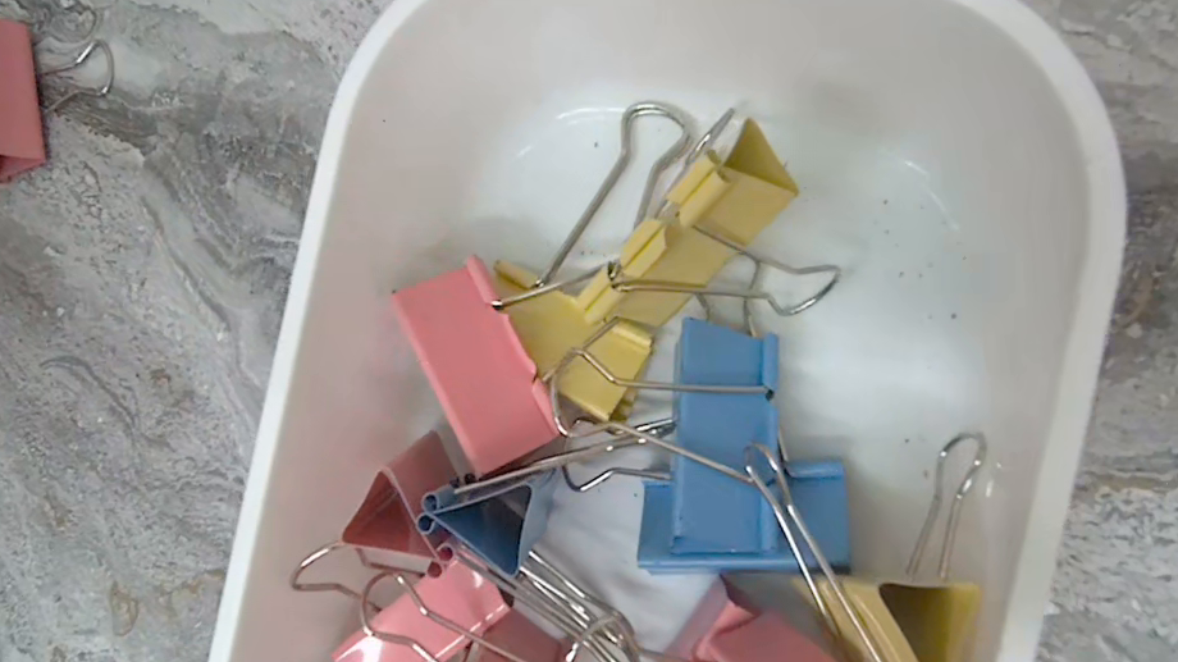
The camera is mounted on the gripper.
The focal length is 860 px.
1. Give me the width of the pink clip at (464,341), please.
25 mm
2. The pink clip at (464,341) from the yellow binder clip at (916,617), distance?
121 mm
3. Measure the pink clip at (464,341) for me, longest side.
49 mm
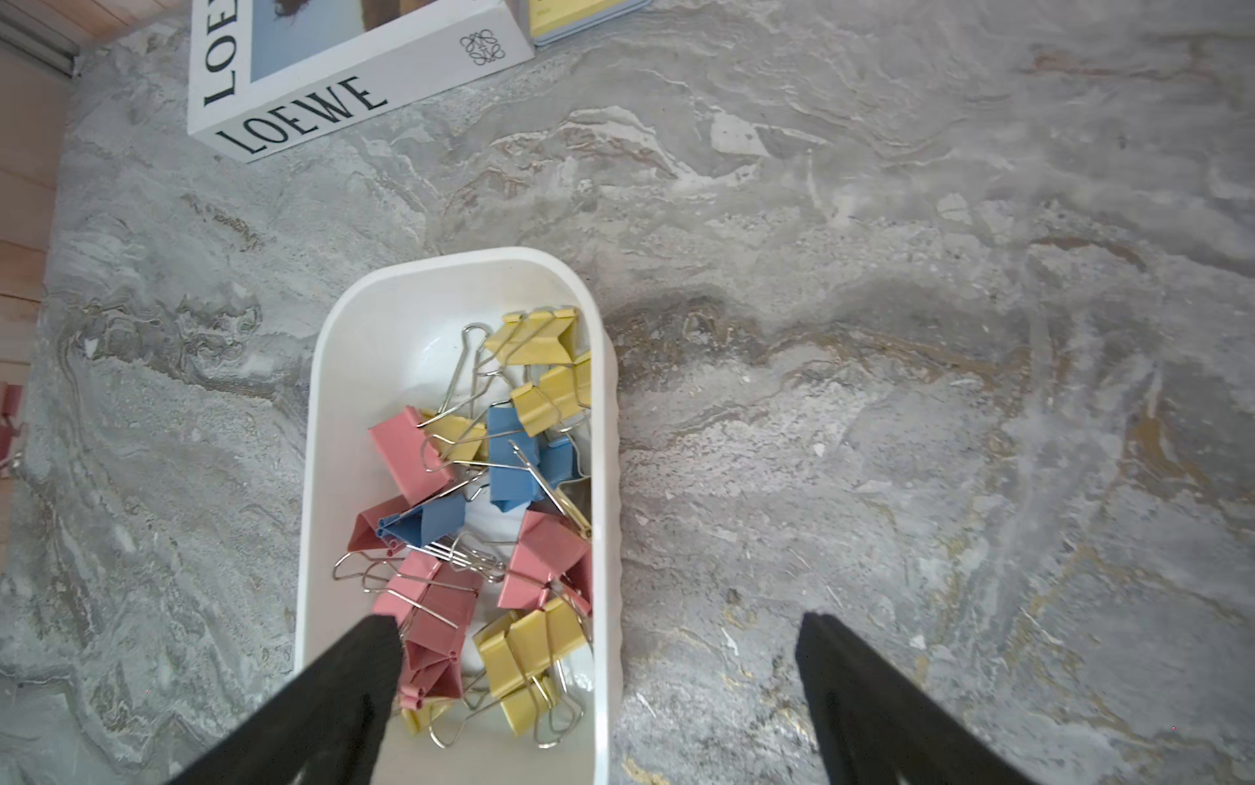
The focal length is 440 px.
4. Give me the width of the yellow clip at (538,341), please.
29 mm
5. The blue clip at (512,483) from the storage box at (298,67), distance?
310 mm
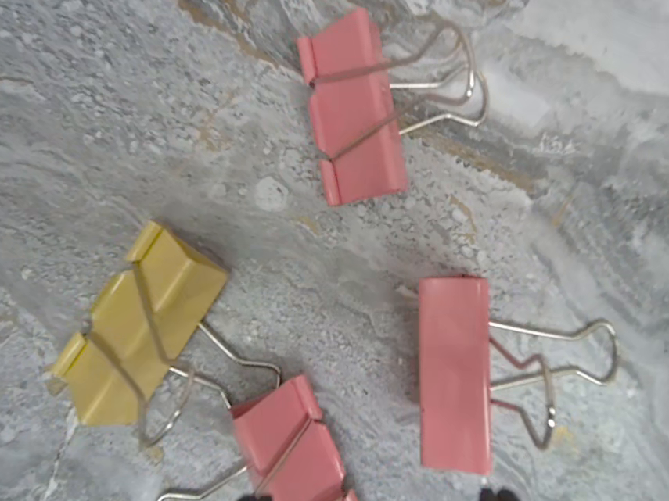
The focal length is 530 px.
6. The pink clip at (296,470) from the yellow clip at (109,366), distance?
58 mm
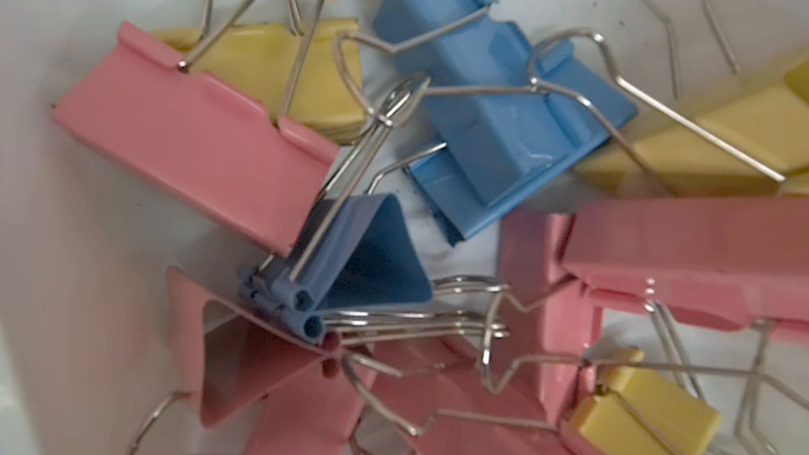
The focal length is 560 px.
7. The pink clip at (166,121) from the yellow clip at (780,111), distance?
121 mm
